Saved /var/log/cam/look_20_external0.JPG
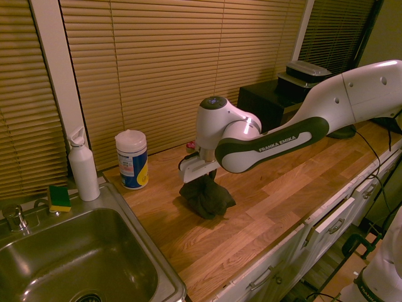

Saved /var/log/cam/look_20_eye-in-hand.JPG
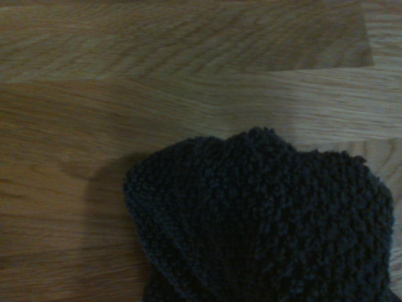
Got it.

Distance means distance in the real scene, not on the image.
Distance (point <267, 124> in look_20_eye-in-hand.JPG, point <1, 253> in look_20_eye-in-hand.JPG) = 16.5 cm
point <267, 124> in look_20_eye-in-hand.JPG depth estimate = 23.4 cm
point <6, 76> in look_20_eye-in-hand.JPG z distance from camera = 22.0 cm
